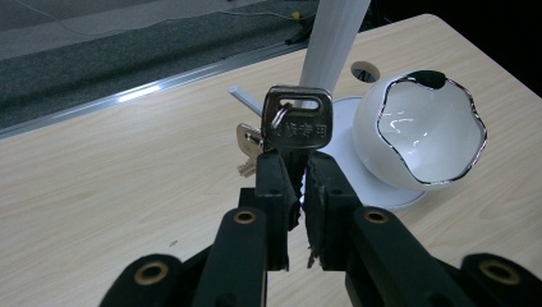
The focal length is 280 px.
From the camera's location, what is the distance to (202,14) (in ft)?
4.545

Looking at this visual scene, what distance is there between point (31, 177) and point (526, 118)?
0.692m

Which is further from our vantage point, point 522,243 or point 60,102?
point 60,102

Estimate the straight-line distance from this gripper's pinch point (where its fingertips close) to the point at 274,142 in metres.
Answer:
0.015

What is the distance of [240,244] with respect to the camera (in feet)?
0.203

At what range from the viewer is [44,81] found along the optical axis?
1096 mm

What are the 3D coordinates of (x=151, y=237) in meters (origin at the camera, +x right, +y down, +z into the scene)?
(-0.125, 0.087, 0.289)

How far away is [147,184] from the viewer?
317mm

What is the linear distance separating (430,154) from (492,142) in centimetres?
15.5

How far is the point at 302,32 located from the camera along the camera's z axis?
53.38 inches

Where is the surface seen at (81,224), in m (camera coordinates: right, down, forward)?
(-0.199, 0.074, 0.288)

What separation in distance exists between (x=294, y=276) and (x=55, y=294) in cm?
22.6

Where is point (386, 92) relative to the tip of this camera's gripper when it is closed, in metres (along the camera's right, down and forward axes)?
(0.105, -0.068, 0.162)

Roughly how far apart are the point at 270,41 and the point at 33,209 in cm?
123.7

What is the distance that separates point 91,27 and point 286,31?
3.002ft

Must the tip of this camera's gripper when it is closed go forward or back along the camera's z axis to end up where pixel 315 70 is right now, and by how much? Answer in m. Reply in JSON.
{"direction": "forward", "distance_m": 0.031}

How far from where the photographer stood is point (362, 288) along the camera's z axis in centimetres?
7.0

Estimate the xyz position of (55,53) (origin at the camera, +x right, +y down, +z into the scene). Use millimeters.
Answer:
(-918, -429, 1171)

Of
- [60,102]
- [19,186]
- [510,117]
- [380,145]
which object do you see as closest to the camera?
[380,145]

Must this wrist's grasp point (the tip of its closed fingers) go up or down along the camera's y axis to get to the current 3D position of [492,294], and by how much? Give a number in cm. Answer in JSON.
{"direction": "down", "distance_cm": 1.9}

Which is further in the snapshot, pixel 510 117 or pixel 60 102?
pixel 60 102

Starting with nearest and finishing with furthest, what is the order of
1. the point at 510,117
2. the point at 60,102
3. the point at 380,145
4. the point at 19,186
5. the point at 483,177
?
the point at 380,145
the point at 19,186
the point at 483,177
the point at 510,117
the point at 60,102

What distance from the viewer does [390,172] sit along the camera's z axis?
0.278 m

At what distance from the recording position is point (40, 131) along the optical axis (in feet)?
1.112

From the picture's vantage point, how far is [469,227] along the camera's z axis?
0.336 m

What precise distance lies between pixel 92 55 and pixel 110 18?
252 millimetres

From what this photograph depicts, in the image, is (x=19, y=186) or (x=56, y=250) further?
(x=19, y=186)
